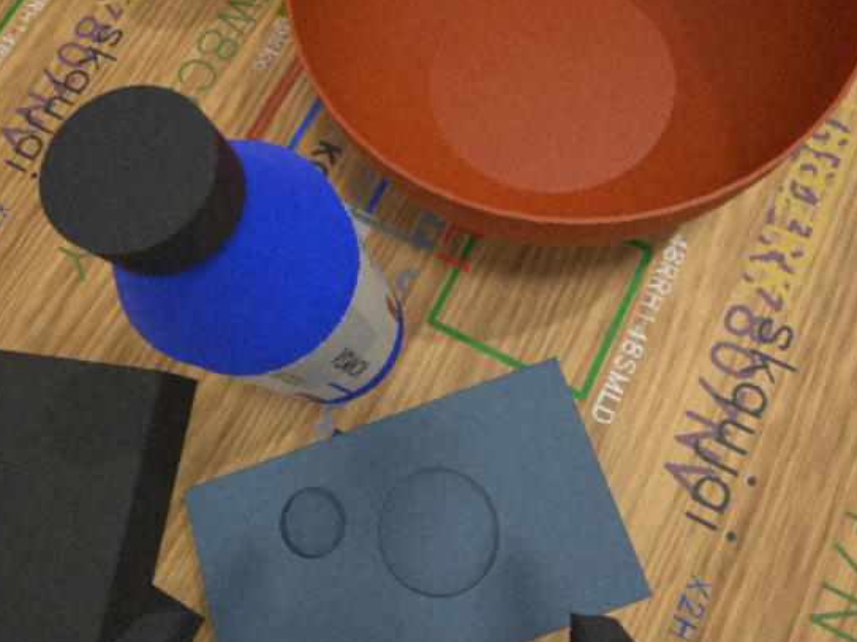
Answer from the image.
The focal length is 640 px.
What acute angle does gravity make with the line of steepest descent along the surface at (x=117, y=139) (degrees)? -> 90°
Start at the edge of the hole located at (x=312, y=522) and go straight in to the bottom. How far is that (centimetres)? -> 0.7 cm
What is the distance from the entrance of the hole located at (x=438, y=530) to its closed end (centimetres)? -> 0.3 cm
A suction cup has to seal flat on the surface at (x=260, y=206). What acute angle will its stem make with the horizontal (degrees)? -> 27°
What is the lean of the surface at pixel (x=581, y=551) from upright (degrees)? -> 90°
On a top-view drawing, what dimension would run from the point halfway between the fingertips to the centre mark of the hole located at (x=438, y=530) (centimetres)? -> 0.8 cm
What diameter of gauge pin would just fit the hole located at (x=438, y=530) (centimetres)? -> 3.9 cm
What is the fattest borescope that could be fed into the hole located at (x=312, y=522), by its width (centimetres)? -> 2.2 cm
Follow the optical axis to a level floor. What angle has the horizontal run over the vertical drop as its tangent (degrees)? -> 13°
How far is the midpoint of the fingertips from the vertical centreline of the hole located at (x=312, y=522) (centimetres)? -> 3.8 cm
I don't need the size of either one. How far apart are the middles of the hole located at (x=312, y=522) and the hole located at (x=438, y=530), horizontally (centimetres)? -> 4.1 cm
